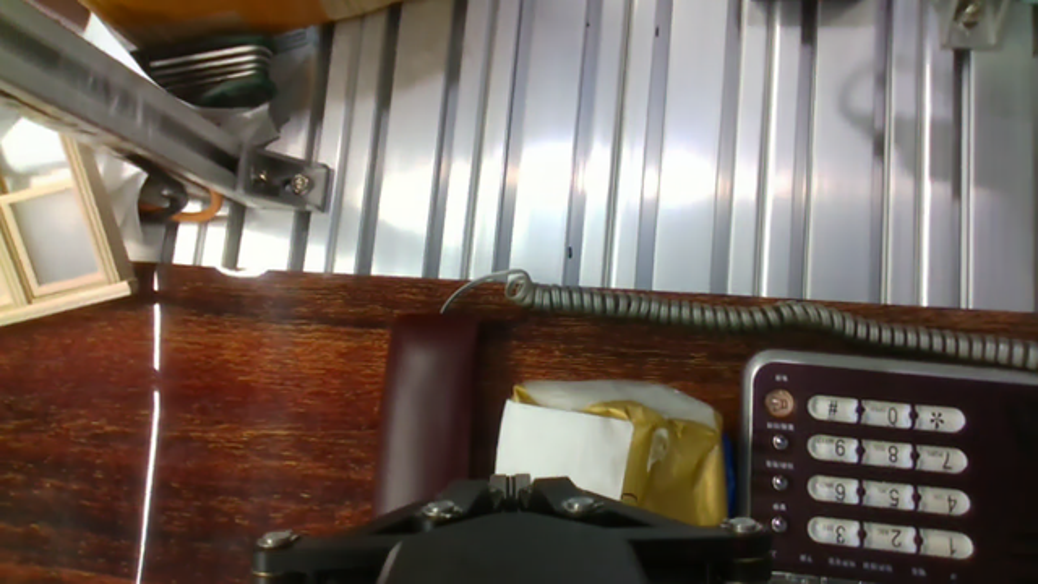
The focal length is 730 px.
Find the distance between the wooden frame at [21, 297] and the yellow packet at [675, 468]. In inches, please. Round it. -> 14
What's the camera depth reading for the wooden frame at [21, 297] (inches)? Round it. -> 16
